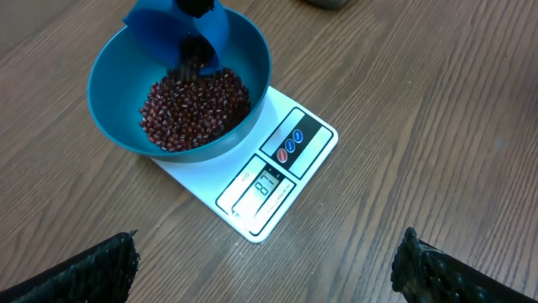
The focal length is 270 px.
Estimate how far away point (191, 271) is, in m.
0.272
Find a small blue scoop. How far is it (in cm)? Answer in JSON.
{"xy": [160, 24], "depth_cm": 26.5}
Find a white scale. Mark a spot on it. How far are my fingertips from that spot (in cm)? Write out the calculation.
Where the fingertips would meet: pixel (267, 249), depth ≈ 9.5 cm
White scale: pixel (249, 182), depth ≈ 28.5 cm
Forward = object depth − fingertip depth = 28.5 − 9.5 = 19.0 cm
Right of the fingertips ≈ -2.1 cm
Down from the fingertips ≈ -0.3 cm
Total distance = √(forward² + right² + down²) = √(19.0² + (-2.1)² + (-0.3)²) = 19.1 cm
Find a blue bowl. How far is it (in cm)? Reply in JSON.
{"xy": [128, 70], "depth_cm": 28.5}
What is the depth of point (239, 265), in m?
0.272
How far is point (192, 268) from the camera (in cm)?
27.3
